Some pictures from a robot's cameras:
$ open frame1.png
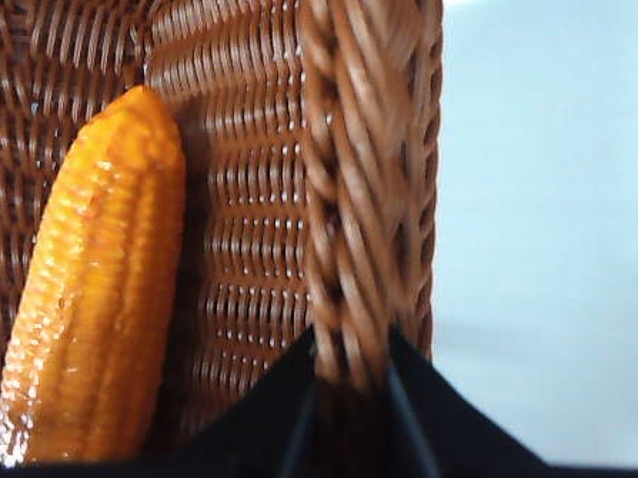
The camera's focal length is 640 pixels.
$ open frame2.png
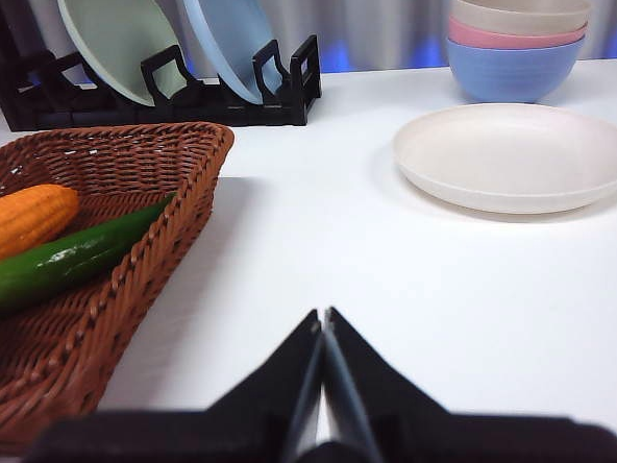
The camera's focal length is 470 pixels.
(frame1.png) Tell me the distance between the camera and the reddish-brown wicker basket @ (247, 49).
21 cm

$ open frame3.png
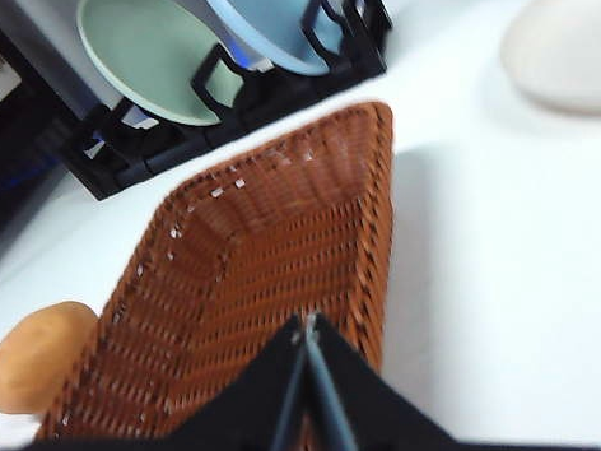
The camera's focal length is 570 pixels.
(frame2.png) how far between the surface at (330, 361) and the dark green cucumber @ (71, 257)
24 cm

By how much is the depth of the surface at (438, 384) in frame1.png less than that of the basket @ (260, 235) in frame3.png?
33 cm

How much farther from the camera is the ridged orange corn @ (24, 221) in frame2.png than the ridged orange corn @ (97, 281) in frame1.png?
12 cm

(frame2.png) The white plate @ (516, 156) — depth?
44 cm

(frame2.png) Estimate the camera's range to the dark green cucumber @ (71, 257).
30 cm

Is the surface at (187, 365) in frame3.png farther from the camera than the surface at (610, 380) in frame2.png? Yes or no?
Yes

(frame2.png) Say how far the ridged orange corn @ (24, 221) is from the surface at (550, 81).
52 cm

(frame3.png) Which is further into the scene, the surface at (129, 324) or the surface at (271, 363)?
The surface at (129, 324)

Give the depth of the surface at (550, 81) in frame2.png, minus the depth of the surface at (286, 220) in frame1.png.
31 cm

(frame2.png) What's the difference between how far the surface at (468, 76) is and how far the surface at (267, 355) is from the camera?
26 cm

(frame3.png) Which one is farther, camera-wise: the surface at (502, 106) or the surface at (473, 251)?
The surface at (502, 106)

